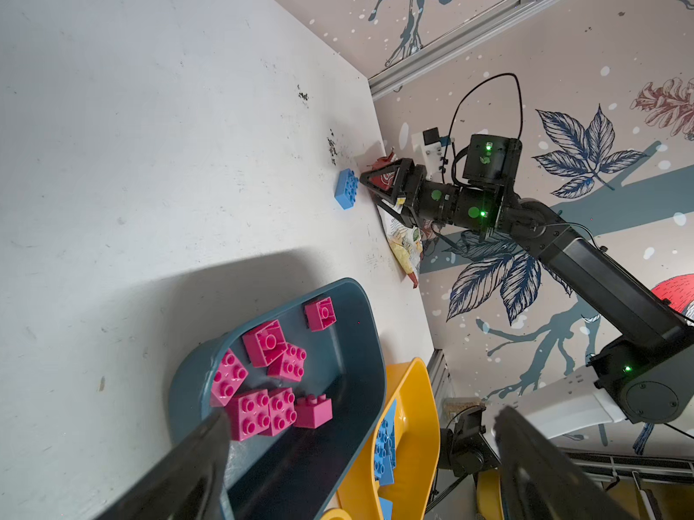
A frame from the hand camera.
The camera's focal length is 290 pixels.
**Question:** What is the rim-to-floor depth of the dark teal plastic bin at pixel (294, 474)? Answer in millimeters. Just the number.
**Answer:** 63

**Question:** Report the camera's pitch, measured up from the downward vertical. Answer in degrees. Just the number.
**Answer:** 59

